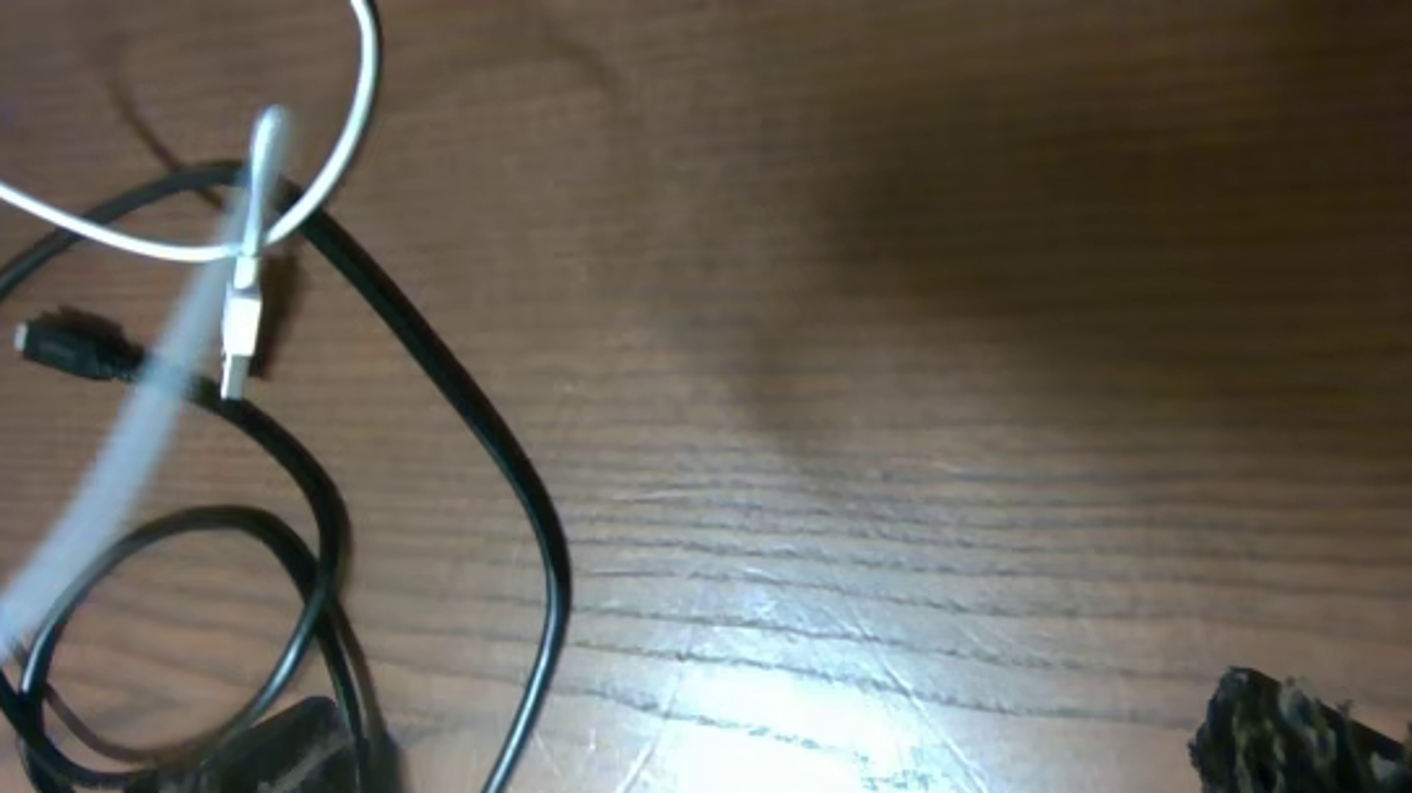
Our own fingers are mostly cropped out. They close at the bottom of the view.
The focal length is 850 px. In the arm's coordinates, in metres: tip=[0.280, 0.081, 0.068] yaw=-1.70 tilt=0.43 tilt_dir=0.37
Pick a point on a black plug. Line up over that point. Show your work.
Black plug: pixel (76, 341)
Where the gripper would land: (838, 616)
Offset right in the image ≈ -0.185 m
Offset up in the image ≈ 0.059 m
Image right, in the arm's axes = (cos(yaw), sin(yaw)) = (cos(-1.70), sin(-1.70)) = (-0.129, -0.992)
Image up, in the arm's axes = (-sin(yaw), cos(yaw)) = (0.992, -0.129)
Move = offset right · image right + offset up · image up = -0.185 · (-0.129, -0.992) + 0.059 · (0.992, -0.129) = (0.082, 0.176) m
Goal = tip + move = (0.280, 0.081) + (0.082, 0.176) = (0.362, 0.257) m
Distance to move = √(0.082² + 0.176²) = 0.194 m
Lined up before moving (within 0.02 m)? 0.194 ≥ 0.02, so no
